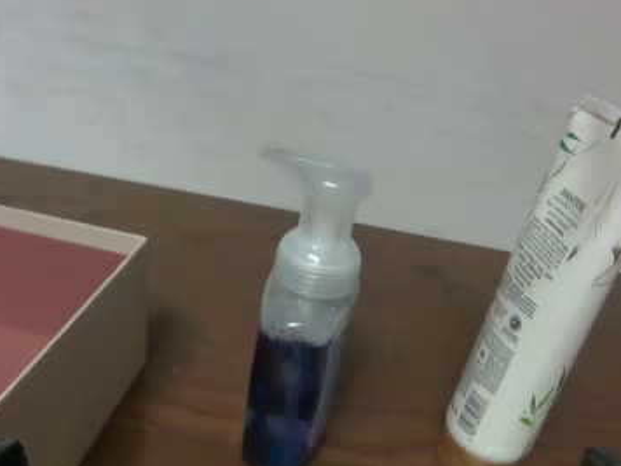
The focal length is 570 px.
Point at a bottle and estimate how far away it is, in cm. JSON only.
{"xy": [311, 288], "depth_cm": 25.7}
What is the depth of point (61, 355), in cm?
24.7
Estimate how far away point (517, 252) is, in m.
0.29
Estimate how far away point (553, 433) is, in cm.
36.9
